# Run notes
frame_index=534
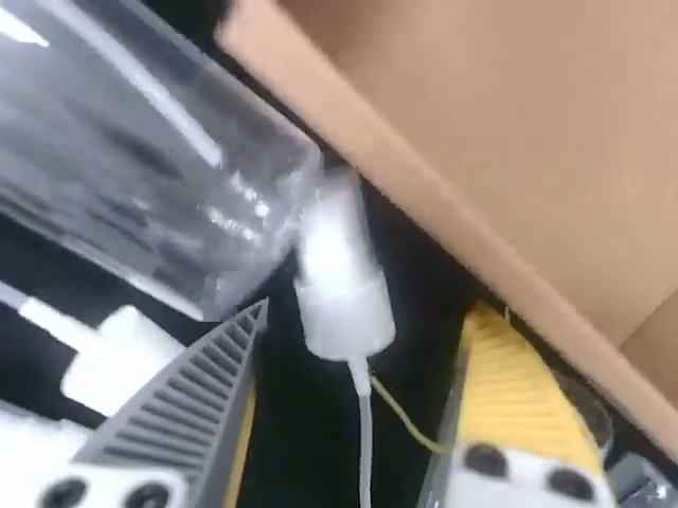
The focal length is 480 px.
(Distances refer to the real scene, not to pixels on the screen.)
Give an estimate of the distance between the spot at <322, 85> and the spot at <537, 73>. 89mm
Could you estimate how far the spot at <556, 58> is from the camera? 133mm
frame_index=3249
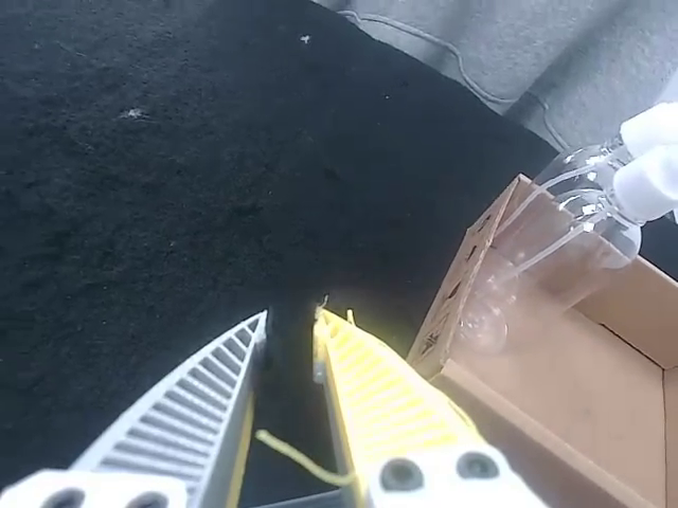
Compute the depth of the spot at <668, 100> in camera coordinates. 552mm
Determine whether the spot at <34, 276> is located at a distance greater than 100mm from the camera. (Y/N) Y
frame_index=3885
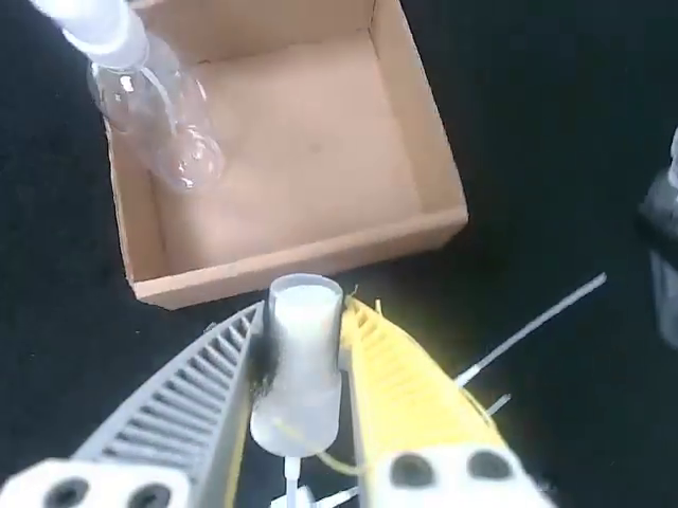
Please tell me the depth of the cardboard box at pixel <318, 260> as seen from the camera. 252mm
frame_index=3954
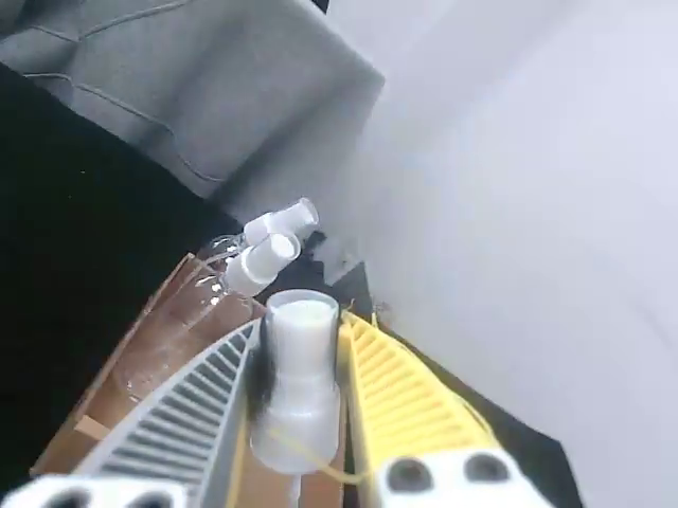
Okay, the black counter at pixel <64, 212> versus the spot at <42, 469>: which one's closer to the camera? the spot at <42, 469>
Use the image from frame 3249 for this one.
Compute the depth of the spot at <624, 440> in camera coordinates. 259mm
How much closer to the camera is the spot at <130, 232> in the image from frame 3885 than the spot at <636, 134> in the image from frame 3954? 680mm
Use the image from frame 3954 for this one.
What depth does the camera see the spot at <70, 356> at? 297mm
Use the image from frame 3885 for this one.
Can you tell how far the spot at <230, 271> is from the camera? 241mm
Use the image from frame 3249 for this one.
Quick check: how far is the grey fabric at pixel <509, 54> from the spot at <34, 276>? 551mm
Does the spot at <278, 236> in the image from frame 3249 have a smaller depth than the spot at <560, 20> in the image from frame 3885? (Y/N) Y
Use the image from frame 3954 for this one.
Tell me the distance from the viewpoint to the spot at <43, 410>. 264mm
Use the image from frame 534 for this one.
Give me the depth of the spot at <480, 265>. 84mm
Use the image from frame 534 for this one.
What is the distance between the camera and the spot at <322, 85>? 70mm
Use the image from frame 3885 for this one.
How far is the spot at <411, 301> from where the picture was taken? 275mm
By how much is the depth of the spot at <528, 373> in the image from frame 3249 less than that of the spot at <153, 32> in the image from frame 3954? 294mm
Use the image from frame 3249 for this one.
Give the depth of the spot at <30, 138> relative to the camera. 247mm
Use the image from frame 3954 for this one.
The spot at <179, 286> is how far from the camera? 338mm
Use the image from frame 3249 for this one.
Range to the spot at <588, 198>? 222mm
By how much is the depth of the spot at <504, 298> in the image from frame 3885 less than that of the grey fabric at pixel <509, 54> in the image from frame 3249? 295mm
